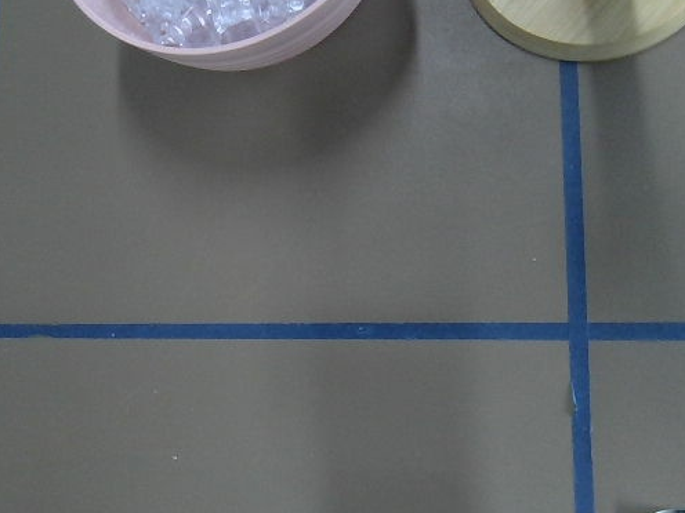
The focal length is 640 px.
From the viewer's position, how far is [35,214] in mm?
442

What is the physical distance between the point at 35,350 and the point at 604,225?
372 millimetres

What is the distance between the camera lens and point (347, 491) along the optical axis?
0.38 meters

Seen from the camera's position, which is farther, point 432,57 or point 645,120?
point 432,57

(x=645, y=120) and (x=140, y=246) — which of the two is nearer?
(x=645, y=120)

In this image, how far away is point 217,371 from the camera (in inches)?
15.80

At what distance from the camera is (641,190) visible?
0.37m

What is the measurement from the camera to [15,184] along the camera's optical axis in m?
0.45

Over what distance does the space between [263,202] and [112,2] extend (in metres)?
0.15

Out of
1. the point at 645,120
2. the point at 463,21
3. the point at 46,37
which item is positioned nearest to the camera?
the point at 645,120

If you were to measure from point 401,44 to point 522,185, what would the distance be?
0.12m

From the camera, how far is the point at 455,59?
397 mm

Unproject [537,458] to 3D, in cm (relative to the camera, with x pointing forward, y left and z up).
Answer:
(35.8, -10.9, -11.4)

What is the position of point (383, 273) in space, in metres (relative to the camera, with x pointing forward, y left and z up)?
(0.389, -0.025, -0.011)

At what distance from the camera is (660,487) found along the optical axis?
344 millimetres

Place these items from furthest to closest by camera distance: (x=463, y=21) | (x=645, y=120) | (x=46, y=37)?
1. (x=46, y=37)
2. (x=463, y=21)
3. (x=645, y=120)

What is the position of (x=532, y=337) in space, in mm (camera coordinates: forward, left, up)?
(367, -109, -46)

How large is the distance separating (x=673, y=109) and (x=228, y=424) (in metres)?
0.32

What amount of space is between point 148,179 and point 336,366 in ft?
0.58

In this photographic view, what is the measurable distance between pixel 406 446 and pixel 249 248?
0.510ft

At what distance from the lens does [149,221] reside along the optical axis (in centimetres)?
42.4

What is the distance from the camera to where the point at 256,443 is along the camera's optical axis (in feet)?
1.28

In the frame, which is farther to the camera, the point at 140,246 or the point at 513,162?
the point at 140,246
